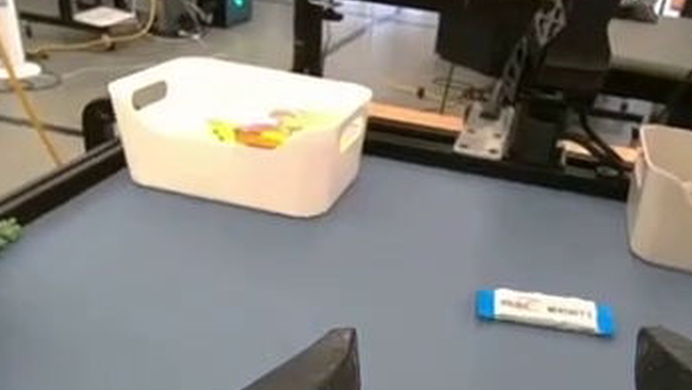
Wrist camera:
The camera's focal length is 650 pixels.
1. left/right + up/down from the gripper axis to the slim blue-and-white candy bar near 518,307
Right: 4.1 centimetres, down: 12.7 centimetres.
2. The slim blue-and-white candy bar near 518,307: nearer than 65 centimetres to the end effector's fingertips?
Yes.
